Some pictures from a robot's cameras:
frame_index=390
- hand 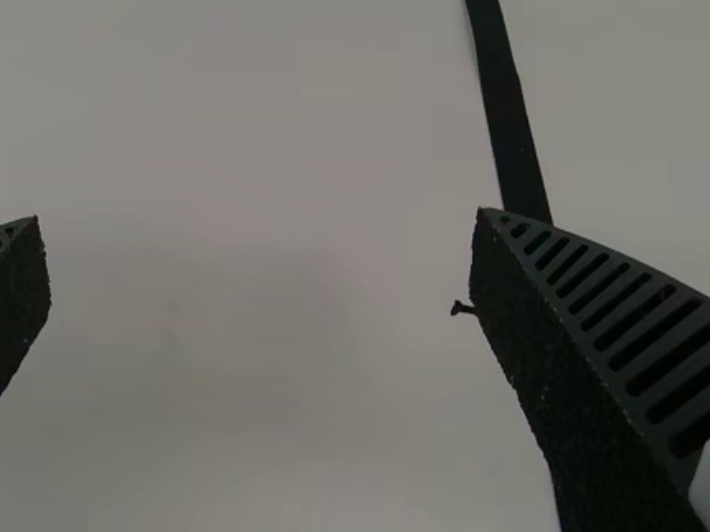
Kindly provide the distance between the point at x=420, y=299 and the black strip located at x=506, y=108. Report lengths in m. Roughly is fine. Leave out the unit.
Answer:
0.15
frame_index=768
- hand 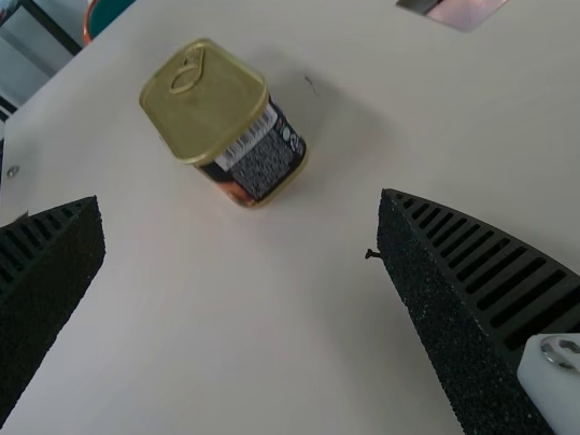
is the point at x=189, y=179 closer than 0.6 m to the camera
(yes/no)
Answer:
yes
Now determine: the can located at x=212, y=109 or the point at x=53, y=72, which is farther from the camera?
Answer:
point at x=53, y=72
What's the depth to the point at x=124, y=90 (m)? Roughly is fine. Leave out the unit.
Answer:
0.39
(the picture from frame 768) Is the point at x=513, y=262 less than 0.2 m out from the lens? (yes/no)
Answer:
yes
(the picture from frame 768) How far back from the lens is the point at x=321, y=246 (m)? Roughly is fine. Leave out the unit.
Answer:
0.19
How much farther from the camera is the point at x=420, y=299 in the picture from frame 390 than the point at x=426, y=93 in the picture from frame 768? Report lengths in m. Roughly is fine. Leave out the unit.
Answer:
0.11
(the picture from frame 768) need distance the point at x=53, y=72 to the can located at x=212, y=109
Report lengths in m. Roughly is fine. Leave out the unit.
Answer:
2.89
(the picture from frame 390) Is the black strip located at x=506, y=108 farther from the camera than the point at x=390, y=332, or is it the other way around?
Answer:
black strip located at x=506, y=108
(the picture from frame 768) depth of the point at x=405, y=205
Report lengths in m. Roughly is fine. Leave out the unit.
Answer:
0.11
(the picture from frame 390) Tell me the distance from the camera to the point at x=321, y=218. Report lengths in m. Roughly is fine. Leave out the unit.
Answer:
0.34
